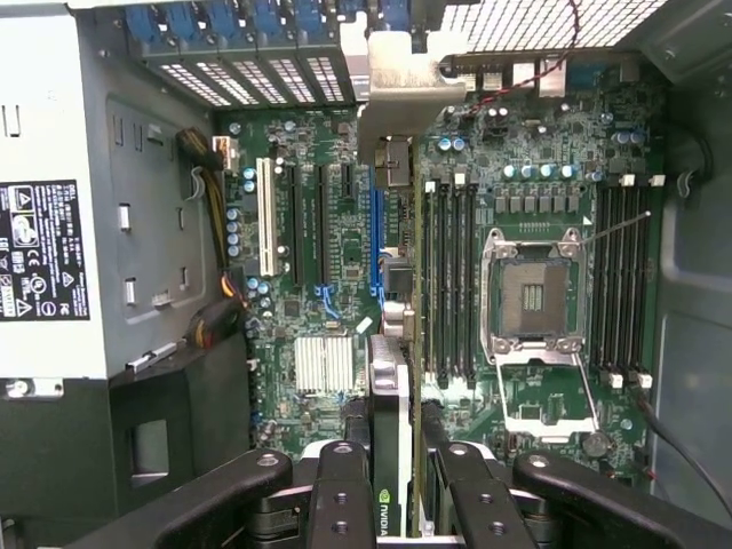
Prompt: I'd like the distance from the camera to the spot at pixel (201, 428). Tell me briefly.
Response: I'd say 0.257 m.

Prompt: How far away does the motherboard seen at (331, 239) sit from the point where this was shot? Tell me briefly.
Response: Roughly 0.341 m from the viewpoint.

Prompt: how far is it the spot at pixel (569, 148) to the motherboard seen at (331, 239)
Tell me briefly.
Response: Just about 0.185 m.

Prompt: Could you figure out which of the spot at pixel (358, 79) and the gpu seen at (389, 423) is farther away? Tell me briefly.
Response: The spot at pixel (358, 79) is further away.

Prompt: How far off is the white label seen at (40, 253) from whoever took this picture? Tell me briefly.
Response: Its depth is about 0.206 m.

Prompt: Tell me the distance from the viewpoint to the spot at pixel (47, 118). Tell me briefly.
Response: 0.199 m.

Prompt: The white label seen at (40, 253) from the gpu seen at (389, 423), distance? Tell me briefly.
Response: Looks like 0.182 m.

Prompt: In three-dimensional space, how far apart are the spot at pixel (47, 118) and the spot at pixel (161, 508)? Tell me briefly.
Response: It comes to 0.195 m.

